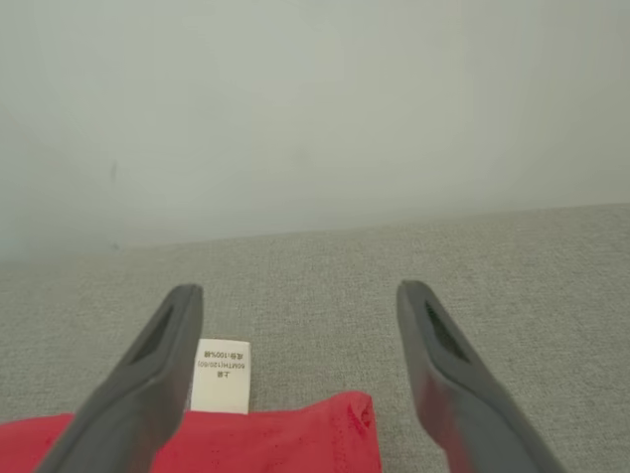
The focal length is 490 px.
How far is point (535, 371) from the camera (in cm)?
23.3
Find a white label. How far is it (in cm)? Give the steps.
Position in the image: (220, 382)
Edges: (218, 411), (224, 340)
Apparent size = sqrt((224 - 218)^2 + (411 - 340)^2) = 71 px
True size: about 3.2 cm
Distance = focal length * true size / apparent size = 490 * 3.2 / 71 = 22.1 cm
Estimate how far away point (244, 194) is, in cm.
47.6
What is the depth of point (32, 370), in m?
0.255
